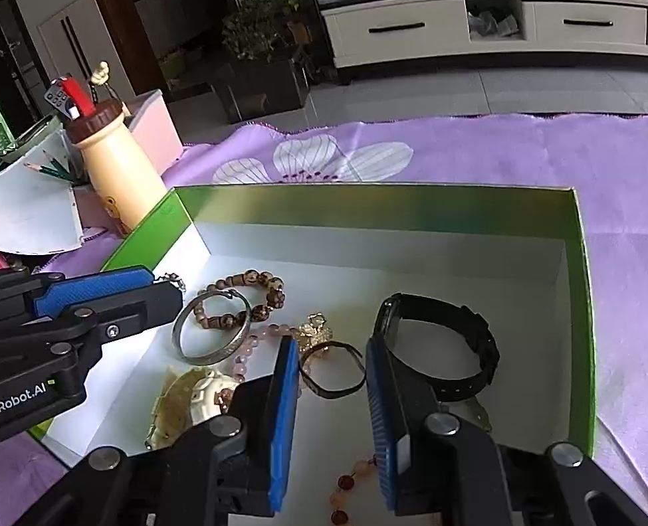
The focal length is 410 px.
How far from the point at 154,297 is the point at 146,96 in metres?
0.43

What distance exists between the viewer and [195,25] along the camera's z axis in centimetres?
297.3

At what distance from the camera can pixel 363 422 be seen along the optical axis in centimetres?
20.3

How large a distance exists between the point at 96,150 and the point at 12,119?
12.424ft

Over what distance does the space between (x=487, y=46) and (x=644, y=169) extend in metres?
1.46

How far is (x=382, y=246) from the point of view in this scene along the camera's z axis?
26.0cm

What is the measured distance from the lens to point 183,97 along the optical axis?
2.39 meters

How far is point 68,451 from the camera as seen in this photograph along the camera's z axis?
0.20 meters

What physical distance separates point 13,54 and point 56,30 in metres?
1.10

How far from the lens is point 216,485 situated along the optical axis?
0.06m

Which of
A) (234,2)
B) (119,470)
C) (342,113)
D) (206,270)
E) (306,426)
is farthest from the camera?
(234,2)

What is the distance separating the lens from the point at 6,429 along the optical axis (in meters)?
0.08

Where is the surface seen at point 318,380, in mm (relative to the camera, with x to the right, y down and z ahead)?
(-4, 67, 229)

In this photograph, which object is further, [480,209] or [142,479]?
[480,209]

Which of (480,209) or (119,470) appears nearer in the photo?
(119,470)

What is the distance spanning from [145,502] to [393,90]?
1747 millimetres

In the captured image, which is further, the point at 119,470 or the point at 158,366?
the point at 158,366

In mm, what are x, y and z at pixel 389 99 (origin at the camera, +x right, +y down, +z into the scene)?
(259, -651, 1531)

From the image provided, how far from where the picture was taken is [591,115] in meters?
0.36

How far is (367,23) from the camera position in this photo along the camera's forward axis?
1.48 meters

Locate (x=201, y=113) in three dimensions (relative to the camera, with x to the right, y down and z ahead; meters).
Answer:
(-0.673, -0.806, 2.048)

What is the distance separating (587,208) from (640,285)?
0.08m

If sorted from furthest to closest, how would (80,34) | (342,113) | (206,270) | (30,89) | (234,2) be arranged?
(30,89)
(80,34)
(234,2)
(342,113)
(206,270)
